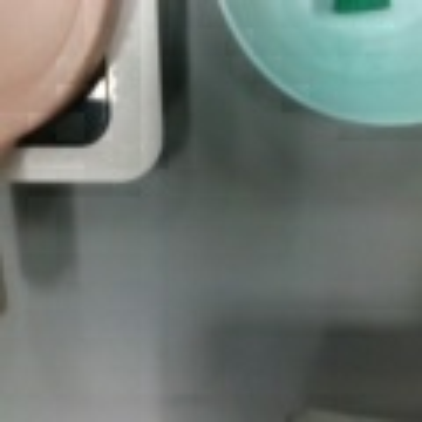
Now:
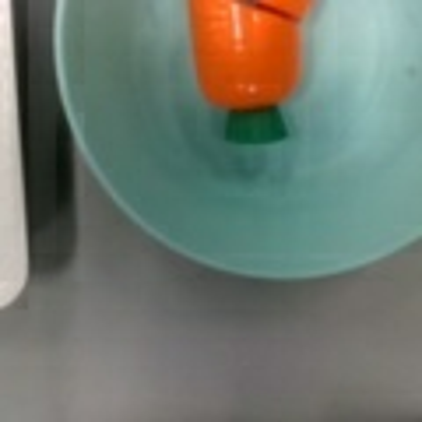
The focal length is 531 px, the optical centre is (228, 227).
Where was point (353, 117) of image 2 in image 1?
out of view
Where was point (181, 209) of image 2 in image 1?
[297, 74]
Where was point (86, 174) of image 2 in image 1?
[197, 63]
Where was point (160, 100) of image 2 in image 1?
out of view
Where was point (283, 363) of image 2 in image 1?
[373, 237]
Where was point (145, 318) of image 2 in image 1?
[249, 199]
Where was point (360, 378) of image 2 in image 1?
out of view
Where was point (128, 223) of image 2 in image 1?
[234, 109]
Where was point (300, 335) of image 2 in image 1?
[390, 210]
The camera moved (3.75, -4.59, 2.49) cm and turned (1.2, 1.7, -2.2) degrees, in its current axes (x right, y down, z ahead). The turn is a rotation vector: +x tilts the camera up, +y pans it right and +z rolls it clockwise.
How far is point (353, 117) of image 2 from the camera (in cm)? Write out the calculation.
In image 1: out of view, so can't triangulate
Depth by eye ≈ 19.2 cm
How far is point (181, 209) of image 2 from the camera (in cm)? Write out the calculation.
In image 1: (297, 74)
Lens distortion: small
Corrected for the turn = (297, 74) rotated by (-1.2, -1.7, 2.2) degrees = (286, 89)
Shift in y = 89 − 209 = -120 px
Pixels from centre = 89 − 227 = -138 px
Depth = (focal length × move down − pixels from centre × move ahead) / shift = (531 × (-4.59) − (-138) × 2.49) / (-120) = (-2437.29 − (-343.62)) / (-120) = -2093.67 / (-120) = 17.4 cm
